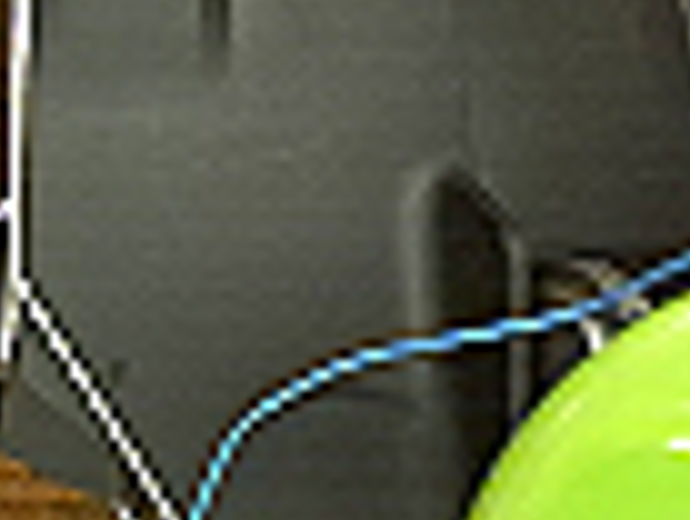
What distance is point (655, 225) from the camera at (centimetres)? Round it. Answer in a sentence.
Point (655, 225) sits 54 centimetres from the camera.
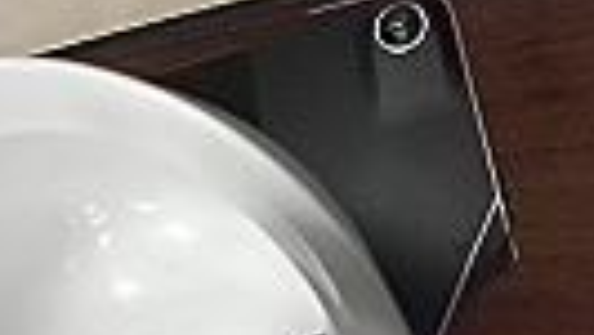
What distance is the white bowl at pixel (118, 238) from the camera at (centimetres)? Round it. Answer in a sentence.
The white bowl at pixel (118, 238) sits 16 centimetres from the camera.
